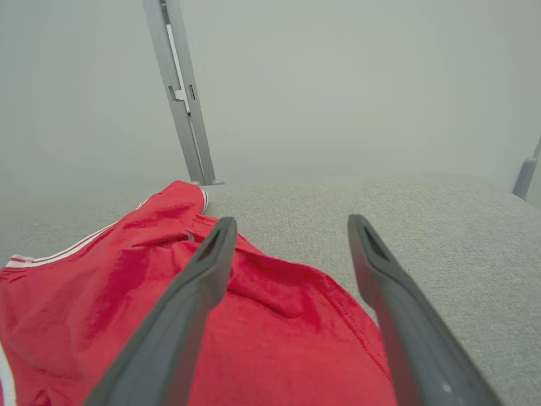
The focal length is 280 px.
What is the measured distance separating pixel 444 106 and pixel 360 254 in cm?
79.1

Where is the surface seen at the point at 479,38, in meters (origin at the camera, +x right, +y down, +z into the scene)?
(0.499, -0.392, 0.624)

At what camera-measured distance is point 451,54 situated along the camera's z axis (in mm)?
643

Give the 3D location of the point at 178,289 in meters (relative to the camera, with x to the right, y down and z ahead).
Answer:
(-0.024, 0.023, 0.075)

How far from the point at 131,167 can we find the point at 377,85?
2.313 ft

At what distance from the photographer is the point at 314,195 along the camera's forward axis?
41.0 cm

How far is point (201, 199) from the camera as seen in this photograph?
1.213 ft

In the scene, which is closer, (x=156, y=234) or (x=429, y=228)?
(x=156, y=234)

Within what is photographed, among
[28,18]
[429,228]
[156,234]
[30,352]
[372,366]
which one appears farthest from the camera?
[28,18]

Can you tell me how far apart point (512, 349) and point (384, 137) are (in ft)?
2.098

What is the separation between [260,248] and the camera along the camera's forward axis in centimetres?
30.8

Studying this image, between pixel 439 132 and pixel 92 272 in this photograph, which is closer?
pixel 92 272

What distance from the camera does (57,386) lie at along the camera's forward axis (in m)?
0.188

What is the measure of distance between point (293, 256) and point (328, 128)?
1.740ft

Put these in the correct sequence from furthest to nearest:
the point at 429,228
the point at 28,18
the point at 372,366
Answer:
the point at 28,18 → the point at 429,228 → the point at 372,366

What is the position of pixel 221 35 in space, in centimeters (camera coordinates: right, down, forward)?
(-11.2, -38.7, 64.2)

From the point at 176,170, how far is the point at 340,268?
654 millimetres

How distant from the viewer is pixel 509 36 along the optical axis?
0.618 m

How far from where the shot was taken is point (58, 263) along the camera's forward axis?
0.312 metres

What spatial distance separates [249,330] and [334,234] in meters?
0.167

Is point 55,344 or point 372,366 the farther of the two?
point 55,344

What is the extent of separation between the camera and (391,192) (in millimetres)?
402

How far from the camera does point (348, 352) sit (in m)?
0.189
